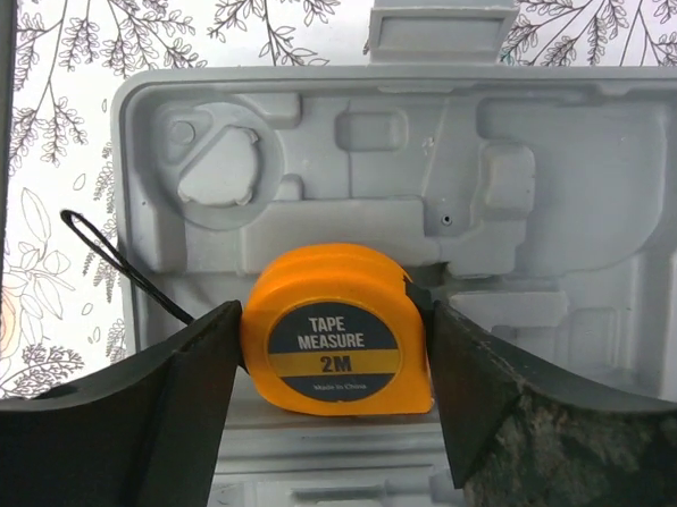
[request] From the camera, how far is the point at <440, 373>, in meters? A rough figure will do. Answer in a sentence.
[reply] The estimated depth of the point at <440, 373> from the camera is 0.12 m.
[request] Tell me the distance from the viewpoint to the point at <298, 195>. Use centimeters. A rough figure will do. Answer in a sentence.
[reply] The point at <298, 195> sits 15 cm from the camera.
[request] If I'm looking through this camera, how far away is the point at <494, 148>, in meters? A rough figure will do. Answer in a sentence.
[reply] The point at <494, 148> lies at roughly 0.15 m from the camera.
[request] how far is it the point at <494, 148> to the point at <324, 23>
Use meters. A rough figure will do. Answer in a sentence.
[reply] The point at <324, 23> lies at a distance from the point at <494, 148> of about 0.07 m.
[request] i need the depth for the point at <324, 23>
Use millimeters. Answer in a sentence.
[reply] From the lens, the point at <324, 23> is about 159 mm away.
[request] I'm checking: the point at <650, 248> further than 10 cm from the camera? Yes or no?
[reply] Yes.
